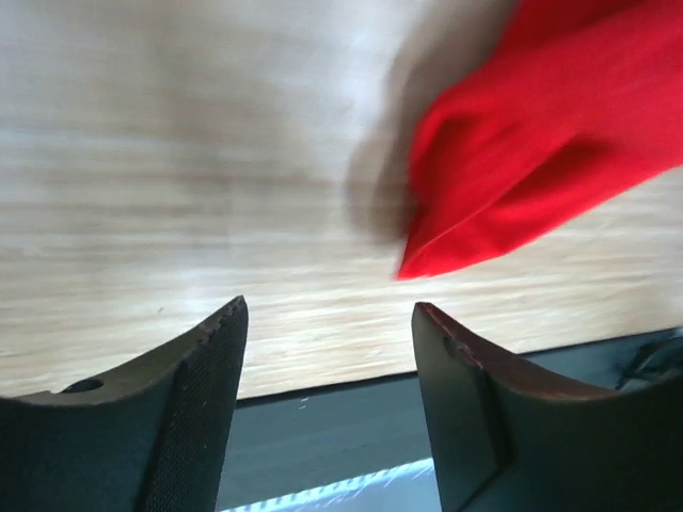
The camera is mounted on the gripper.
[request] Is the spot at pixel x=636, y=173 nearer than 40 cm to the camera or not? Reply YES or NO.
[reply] YES.
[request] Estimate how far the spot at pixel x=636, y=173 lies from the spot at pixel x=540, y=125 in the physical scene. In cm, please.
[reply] 6.0 cm.
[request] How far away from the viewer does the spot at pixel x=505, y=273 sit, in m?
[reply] 0.236 m.
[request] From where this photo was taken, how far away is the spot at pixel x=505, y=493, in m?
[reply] 0.073 m.
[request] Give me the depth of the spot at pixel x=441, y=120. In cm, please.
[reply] 14.7 cm.
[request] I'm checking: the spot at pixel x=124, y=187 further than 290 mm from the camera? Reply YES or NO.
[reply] NO.
